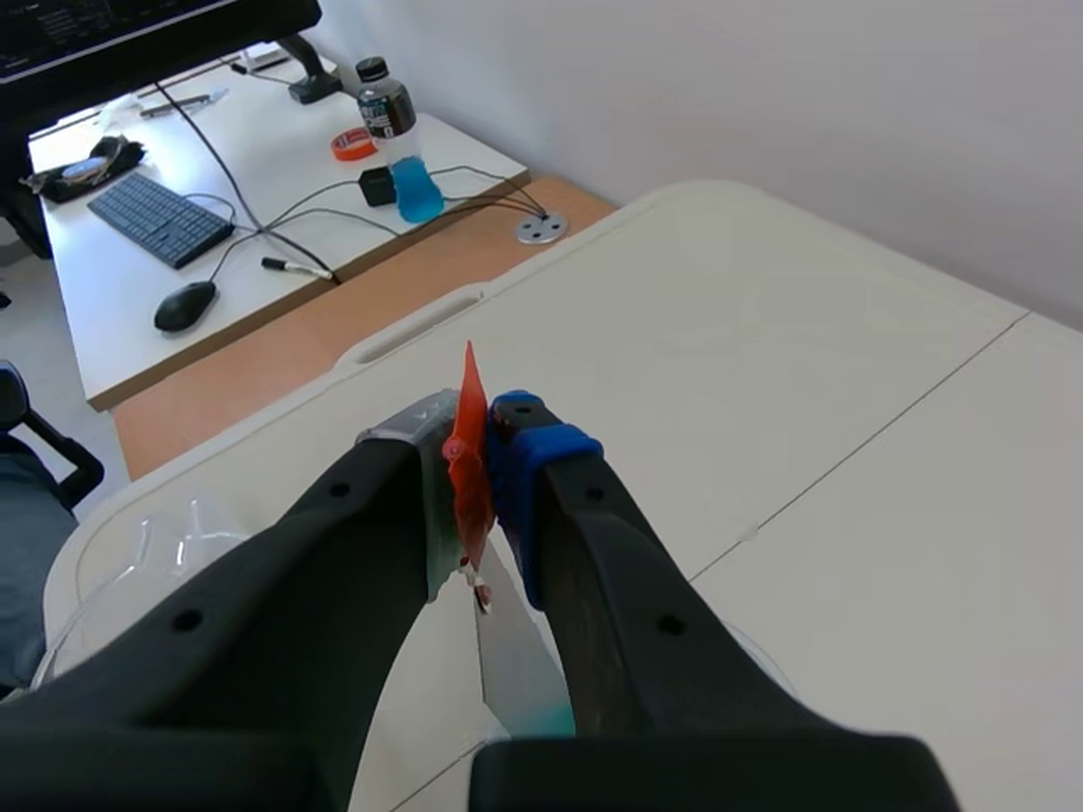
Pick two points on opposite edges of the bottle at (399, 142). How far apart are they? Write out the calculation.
Real span ~ 22.5 cm
Edge pixels: (369, 60), (427, 220)
Apparent span = sqrt((427 - 369)**2 + (220 - 60)**2) = 170 px
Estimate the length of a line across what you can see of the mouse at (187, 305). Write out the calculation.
Real span ~ 9.2 cm
Edge pixels: (157, 324), (216, 289)
Apparent span = sqrt((216 - 157)**2 + (324 - 289)**2) = 69 px
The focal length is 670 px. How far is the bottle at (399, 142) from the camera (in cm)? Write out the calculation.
Depth = focal length * real span / apparent span = 670 * 22.5 / 170 = 88.7 cm
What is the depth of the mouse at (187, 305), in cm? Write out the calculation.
Depth = focal length * real span / apparent span = 670 * 9.2 / 69 = 89.3 cm
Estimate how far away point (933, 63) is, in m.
0.49
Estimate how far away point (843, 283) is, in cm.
43.2
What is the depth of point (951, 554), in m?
0.30
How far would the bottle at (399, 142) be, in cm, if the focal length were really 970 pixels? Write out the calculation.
Depth = focal length * real span / apparent span = 970 * 22.5 / 170 = 128.4 cm
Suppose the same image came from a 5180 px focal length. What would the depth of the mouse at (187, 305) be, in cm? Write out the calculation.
Depth = focal length * real span / apparent span = 5180 * 9.2 / 69 = 690.7 cm
